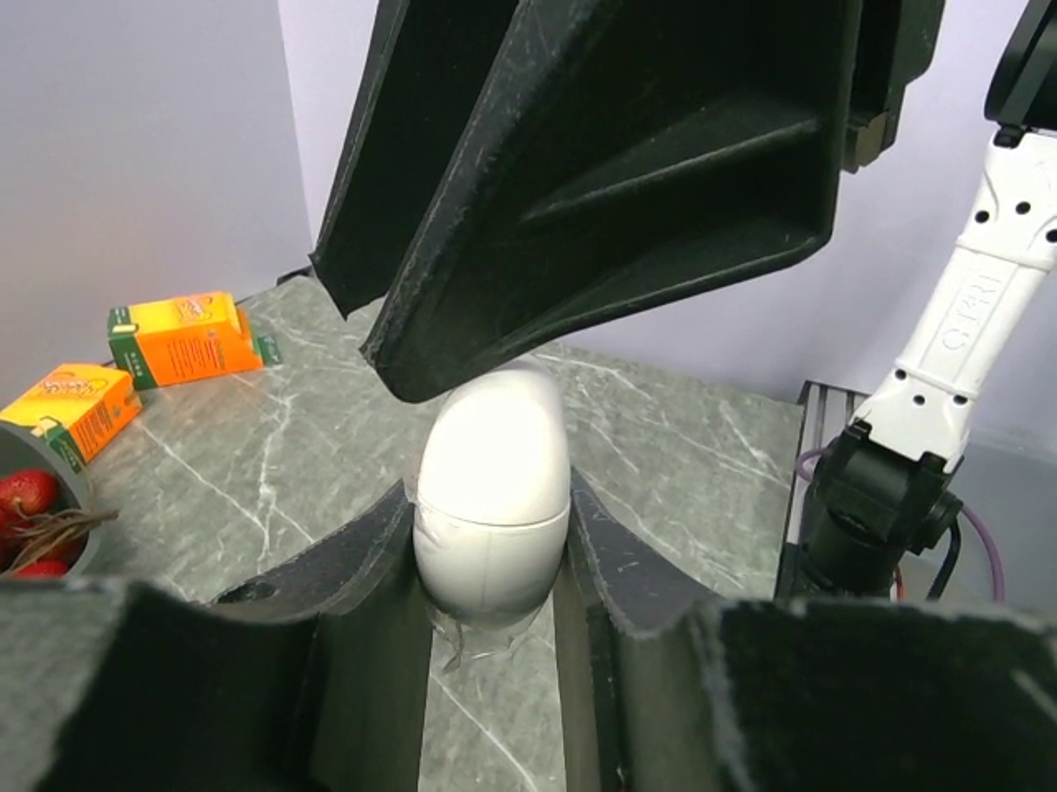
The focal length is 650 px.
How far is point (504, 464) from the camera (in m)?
0.097
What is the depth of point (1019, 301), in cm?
36.2
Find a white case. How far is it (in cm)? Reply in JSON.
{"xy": [492, 479], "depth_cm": 9.5}
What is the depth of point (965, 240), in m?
0.372
